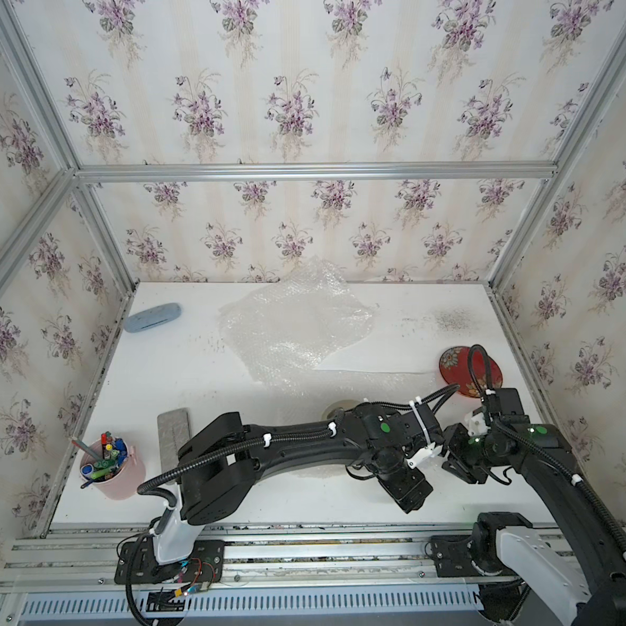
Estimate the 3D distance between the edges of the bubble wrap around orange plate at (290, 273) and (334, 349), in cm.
29.0
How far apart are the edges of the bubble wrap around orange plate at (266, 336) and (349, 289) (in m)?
0.294
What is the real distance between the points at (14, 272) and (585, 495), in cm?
98.1
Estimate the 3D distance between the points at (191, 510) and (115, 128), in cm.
85.4
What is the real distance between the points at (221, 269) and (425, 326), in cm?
64.4
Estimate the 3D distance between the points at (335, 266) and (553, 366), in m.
0.658
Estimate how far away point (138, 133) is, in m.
0.910
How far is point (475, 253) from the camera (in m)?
1.196
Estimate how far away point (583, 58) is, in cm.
80.0
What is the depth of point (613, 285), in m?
0.841
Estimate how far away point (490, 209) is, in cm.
107.9
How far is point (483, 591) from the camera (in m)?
0.721
